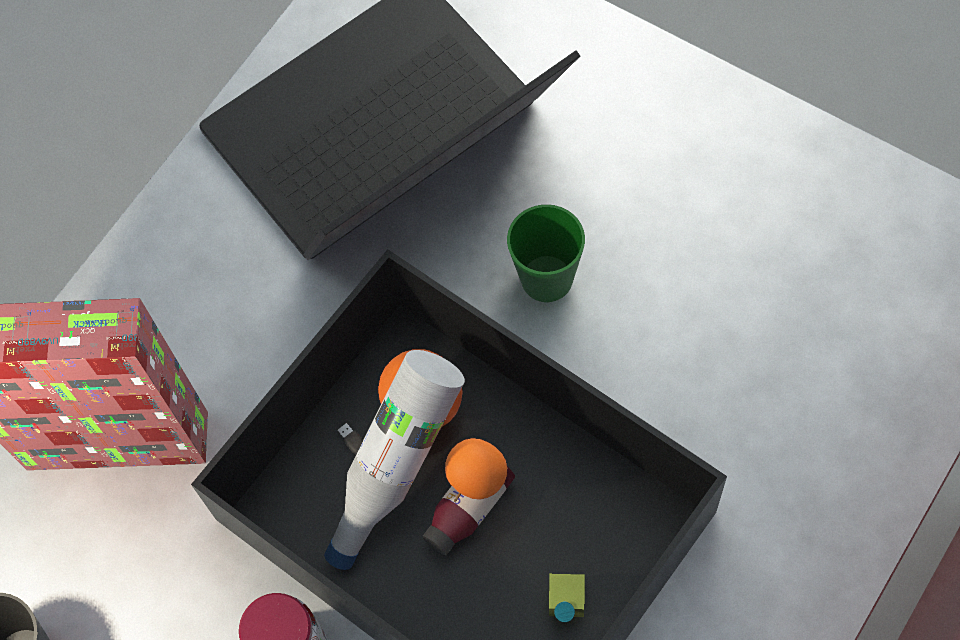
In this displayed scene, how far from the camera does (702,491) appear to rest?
1.559 m

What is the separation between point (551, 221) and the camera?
1.665m

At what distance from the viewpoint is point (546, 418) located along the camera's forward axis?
1.652 metres

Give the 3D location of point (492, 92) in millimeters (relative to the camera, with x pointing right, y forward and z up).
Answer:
(14, 1795, 252)

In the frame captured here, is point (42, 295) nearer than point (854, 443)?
No

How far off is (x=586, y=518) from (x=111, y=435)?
471 millimetres

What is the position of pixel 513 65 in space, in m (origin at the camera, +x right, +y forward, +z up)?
(0.038, 1.822, 0.286)

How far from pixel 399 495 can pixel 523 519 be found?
0.473 ft

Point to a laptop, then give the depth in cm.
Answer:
(367,117), 179.0 cm

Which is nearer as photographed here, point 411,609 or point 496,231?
point 411,609

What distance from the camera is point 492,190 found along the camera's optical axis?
1761 mm

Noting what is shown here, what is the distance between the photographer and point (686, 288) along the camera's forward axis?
1.704 meters

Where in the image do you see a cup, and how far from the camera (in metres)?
[546, 250], 1.713 metres

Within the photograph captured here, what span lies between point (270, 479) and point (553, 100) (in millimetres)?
526

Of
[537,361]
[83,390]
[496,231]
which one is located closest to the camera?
[83,390]

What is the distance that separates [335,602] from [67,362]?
1.140 feet

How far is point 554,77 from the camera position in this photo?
1641 mm

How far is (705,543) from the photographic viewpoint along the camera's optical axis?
62.84 inches

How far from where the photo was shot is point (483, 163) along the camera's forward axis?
1.775 meters
